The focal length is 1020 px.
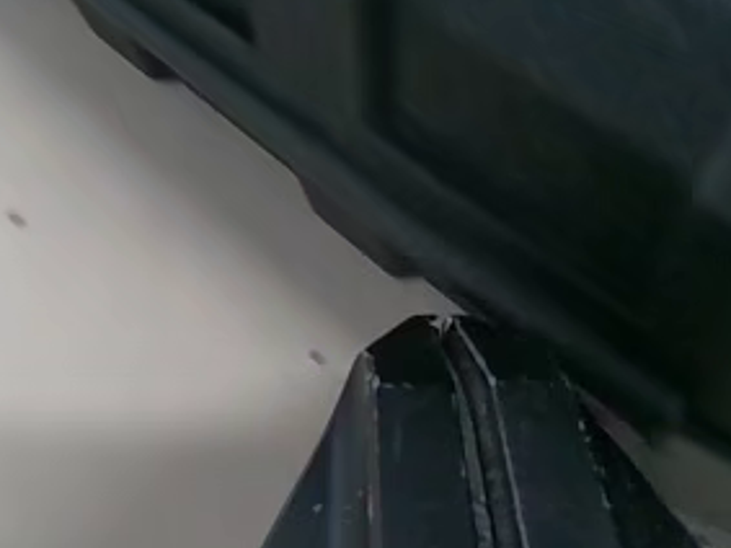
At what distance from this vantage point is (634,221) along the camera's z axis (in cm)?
6.6

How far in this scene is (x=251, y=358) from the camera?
0.370 feet

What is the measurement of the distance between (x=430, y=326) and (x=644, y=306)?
0.061ft

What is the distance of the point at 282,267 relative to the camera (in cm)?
11.8

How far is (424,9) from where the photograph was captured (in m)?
0.069

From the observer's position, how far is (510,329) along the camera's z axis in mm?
81

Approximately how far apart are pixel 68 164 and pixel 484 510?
3.30 inches

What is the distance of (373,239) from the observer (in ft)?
0.332

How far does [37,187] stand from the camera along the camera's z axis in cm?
12.8

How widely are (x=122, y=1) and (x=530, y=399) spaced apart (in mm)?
62

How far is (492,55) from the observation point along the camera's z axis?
0.219 feet

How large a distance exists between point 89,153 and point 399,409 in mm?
73

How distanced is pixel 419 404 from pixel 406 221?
0.057ft

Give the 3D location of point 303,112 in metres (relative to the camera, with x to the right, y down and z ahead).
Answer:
(-0.005, -0.014, 0.088)

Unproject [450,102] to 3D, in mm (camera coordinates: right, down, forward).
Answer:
(6, -12, 73)

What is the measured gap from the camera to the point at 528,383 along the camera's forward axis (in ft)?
0.244

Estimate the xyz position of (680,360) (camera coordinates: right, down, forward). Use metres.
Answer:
(0.022, 0.006, 0.071)
